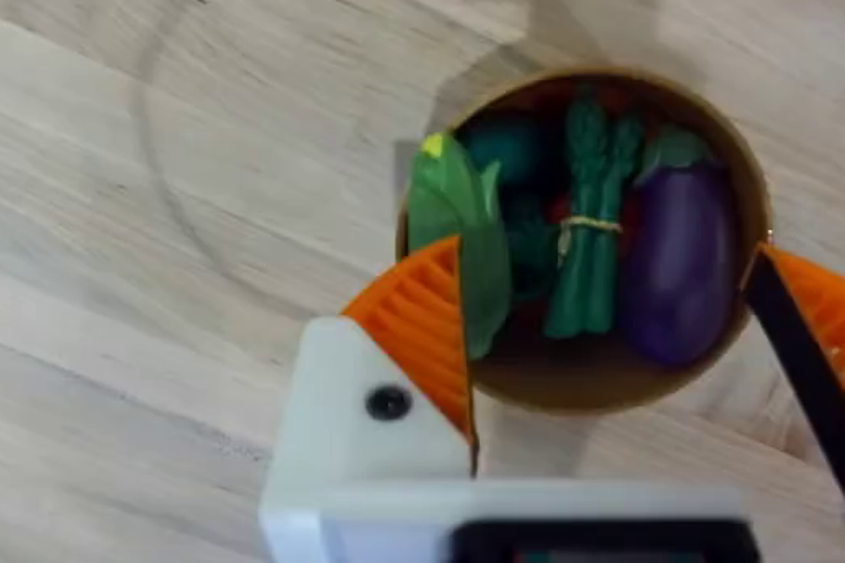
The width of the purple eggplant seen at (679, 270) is 42 millimeters.
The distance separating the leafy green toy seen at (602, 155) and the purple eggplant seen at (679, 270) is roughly 56 millimeters.
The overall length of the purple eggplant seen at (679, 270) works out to 80 millimeters.
